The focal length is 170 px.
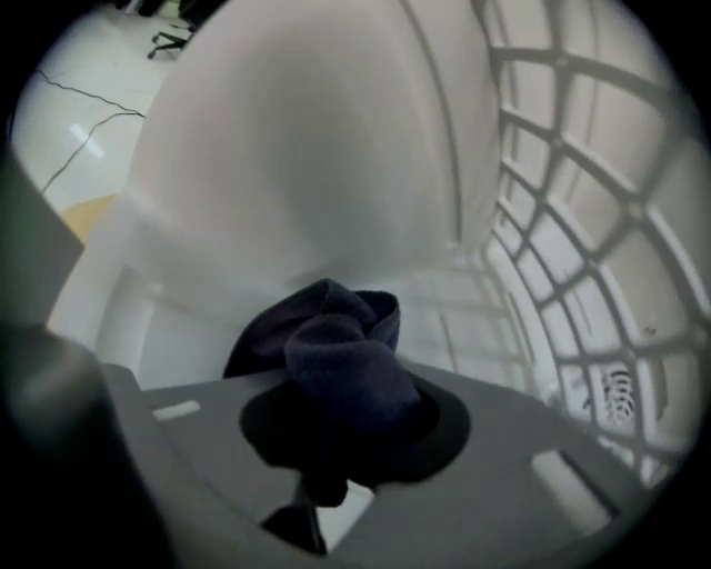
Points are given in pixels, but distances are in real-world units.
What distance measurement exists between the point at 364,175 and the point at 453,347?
12.0 centimetres

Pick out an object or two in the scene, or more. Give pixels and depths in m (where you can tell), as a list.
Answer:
- bunched cloth (340, 361): 0.063 m
- wire shelf (577, 233)
- white inner wall (299, 167)

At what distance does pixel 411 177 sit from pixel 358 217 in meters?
0.04

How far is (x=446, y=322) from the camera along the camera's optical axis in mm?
109

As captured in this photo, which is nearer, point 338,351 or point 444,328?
point 338,351

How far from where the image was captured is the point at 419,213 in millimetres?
98

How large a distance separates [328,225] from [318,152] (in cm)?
4.3

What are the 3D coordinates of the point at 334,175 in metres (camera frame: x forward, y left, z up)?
(0.077, 0.011, 0.053)

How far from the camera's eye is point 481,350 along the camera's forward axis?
90 mm

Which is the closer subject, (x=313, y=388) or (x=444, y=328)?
(x=313, y=388)

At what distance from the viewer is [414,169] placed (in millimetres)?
75

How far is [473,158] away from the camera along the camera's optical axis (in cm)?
6.6

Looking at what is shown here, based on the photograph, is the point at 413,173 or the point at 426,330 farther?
the point at 426,330

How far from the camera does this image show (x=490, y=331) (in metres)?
0.09

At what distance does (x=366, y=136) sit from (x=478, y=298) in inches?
4.84

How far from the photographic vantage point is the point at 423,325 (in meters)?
0.12

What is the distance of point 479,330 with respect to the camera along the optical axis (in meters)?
0.10

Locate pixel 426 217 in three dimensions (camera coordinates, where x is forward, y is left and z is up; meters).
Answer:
(0.100, -0.045, 0.039)
